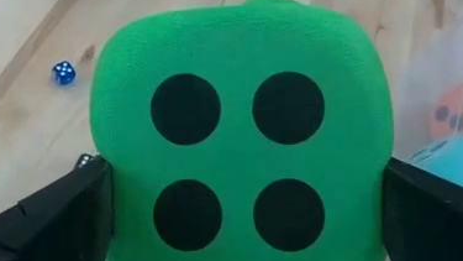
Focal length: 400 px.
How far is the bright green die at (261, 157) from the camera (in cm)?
9.8
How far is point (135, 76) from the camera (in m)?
0.10
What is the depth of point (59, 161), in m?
0.30
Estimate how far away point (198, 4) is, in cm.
39.9
